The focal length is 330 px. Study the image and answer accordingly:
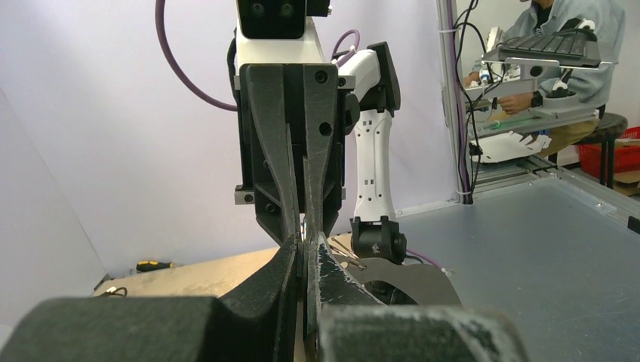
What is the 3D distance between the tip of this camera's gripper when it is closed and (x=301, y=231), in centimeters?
1.7

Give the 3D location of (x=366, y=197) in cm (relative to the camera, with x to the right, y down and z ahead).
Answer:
(7.3, 2.7, 55.9)

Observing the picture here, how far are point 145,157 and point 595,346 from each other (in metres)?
0.95

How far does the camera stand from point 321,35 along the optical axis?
730 millimetres

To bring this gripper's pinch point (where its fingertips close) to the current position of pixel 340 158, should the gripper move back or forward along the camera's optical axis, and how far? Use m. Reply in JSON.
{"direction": "forward", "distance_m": 0.079}

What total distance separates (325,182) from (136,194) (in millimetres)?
829

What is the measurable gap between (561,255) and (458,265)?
0.18 metres

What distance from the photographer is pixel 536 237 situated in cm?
64.6

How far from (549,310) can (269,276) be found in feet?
1.82

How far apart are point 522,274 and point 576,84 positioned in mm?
1086

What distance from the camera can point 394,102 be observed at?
563mm

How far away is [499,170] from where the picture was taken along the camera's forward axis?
96.6 cm

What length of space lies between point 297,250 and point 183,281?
31.39 inches

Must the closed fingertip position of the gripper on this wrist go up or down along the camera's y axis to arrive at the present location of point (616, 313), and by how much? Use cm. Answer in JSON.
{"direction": "down", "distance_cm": 16.0}

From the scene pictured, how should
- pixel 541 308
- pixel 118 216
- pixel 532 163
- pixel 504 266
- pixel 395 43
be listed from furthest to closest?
pixel 532 163
pixel 118 216
pixel 395 43
pixel 504 266
pixel 541 308

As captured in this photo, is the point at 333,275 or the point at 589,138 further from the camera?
the point at 589,138

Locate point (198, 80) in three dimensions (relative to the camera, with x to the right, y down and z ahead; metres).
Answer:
(-0.297, -0.241, 0.764)

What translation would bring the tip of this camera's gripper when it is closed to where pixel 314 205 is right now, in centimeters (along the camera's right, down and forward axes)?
(0.2, -1.2, 2.3)

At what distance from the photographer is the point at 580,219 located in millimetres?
668

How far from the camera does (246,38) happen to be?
214 mm

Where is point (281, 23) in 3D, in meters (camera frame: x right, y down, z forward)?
(-0.027, -0.103, 0.209)

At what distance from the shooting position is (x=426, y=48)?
737 millimetres

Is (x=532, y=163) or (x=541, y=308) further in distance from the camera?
(x=532, y=163)

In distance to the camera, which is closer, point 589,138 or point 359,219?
point 359,219

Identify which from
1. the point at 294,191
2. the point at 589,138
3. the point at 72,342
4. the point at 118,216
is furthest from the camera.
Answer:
the point at 589,138

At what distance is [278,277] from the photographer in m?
0.09

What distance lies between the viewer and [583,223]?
652 millimetres
